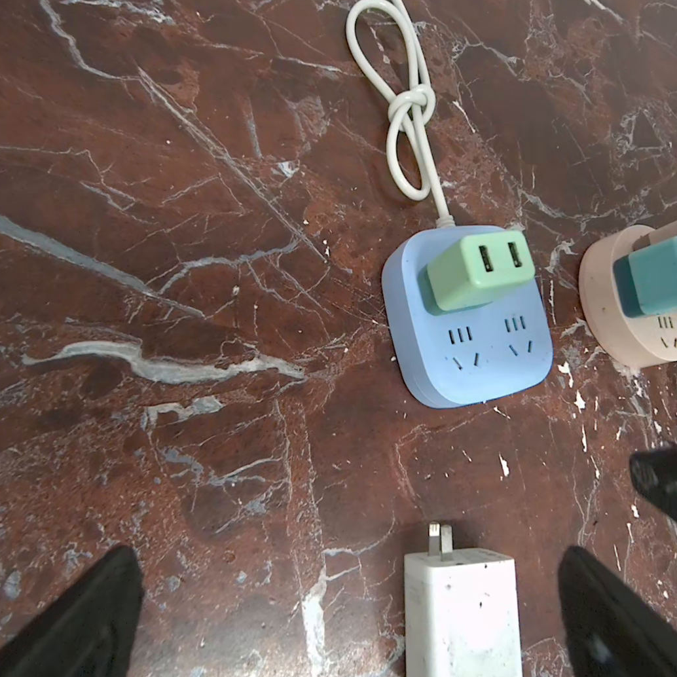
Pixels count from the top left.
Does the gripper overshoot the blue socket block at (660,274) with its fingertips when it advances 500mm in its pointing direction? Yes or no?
yes
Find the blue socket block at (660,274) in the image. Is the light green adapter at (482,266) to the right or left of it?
left
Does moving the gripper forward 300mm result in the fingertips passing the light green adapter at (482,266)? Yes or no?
yes
